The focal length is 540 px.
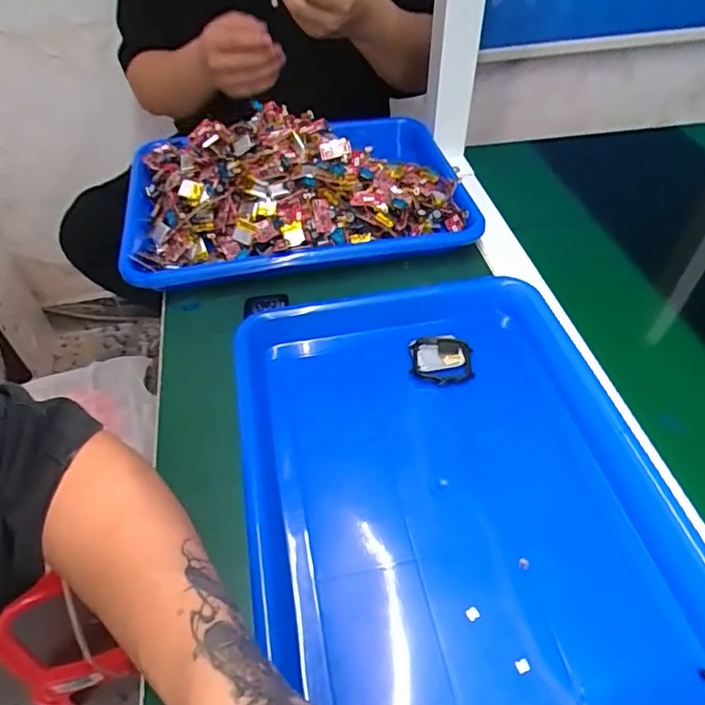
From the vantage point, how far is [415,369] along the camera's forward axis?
1.375 feet

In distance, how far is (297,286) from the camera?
48.9 cm

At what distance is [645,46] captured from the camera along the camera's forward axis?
3.813 ft

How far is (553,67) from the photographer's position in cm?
116.8

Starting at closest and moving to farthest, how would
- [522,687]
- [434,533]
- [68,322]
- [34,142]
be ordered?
[522,687], [434,533], [34,142], [68,322]

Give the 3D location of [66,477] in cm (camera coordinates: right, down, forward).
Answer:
(-15.8, 6.9, 30.1)

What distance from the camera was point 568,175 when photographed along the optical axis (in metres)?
0.762

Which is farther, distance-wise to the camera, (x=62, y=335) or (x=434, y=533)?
(x=62, y=335)

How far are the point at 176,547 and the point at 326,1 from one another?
0.542m

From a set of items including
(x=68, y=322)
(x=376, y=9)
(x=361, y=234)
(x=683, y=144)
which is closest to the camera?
(x=361, y=234)

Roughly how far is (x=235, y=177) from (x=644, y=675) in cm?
47.7

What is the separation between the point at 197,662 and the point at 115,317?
4.469 ft

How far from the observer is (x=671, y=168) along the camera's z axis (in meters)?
0.751

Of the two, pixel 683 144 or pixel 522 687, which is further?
pixel 683 144

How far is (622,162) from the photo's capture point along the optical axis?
74.4cm

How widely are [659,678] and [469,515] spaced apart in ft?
0.408

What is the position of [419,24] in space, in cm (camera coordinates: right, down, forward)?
(8.3, -41.2, 68.3)

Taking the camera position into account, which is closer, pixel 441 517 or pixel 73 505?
pixel 73 505

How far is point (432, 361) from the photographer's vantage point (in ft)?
1.388

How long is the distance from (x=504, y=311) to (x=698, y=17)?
1.163 meters

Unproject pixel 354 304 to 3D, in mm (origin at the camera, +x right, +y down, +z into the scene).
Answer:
(2, -38, 438)

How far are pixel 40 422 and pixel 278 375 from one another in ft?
0.585

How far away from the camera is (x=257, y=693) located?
203mm
